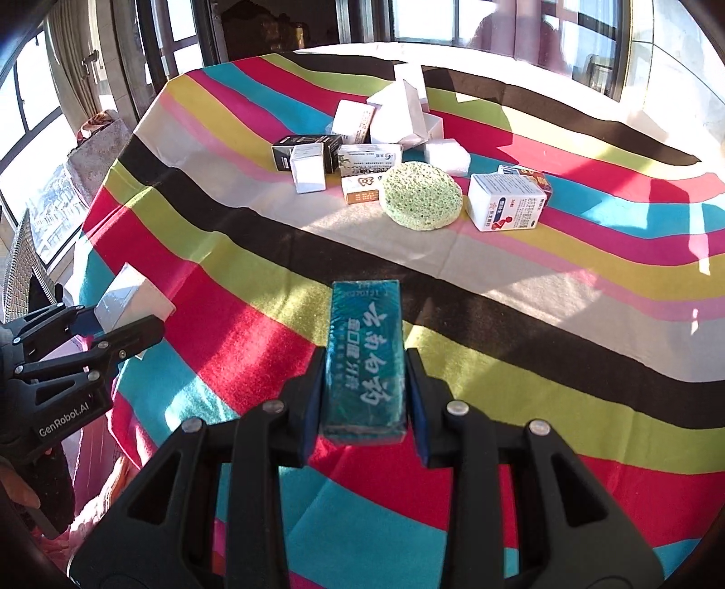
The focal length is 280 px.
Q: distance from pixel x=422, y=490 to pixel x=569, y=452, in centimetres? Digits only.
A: 9.1
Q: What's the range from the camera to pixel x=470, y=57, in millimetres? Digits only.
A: 307
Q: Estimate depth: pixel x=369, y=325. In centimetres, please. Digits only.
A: 10.9
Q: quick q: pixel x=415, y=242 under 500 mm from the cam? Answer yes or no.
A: yes
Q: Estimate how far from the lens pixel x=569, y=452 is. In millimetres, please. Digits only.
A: 52
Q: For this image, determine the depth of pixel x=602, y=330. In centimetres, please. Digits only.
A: 16.0
